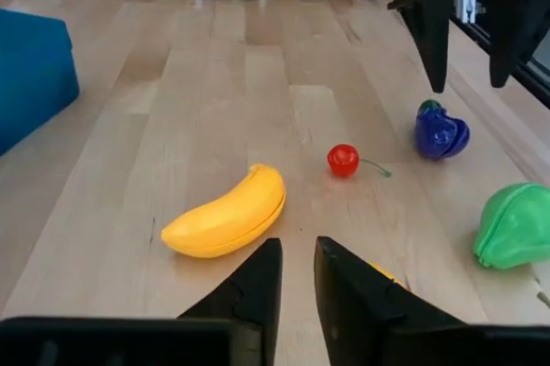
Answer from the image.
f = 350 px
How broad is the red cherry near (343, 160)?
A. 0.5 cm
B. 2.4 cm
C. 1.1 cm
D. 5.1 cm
B
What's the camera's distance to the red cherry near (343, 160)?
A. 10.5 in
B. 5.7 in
A
